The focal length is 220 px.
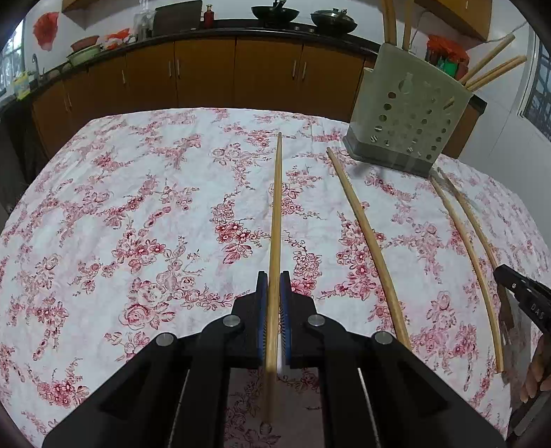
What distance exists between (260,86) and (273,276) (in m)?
1.323

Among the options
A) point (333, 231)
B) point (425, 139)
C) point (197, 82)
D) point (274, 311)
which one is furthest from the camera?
point (197, 82)

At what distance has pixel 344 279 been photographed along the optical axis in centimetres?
14.0

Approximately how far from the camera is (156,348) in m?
0.061

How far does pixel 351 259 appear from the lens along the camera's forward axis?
151 mm

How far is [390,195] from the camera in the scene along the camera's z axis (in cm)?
20.7

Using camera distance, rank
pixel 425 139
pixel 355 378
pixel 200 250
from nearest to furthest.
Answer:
pixel 355 378 < pixel 200 250 < pixel 425 139

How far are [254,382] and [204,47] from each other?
142.8 centimetres

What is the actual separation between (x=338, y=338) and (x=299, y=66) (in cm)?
135.9

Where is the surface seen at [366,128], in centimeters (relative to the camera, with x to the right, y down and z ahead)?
(10.2, -10.6, 21.1)

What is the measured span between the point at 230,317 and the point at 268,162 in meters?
0.165

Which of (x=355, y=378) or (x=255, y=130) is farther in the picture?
(x=255, y=130)

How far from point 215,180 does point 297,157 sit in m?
0.092

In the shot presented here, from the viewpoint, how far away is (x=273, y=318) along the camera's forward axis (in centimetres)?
11.6

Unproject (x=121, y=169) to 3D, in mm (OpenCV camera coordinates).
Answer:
(-165, -58, 184)

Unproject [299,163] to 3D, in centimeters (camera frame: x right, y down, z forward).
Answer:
(2.5, -6.2, 21.8)

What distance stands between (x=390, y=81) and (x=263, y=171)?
0.162m

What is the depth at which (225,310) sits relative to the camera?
0.117 m

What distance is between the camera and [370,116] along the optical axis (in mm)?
198

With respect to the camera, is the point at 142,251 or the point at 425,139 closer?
the point at 142,251

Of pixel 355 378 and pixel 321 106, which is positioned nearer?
pixel 355 378

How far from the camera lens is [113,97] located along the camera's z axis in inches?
40.93

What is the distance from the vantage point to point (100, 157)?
7.69 inches
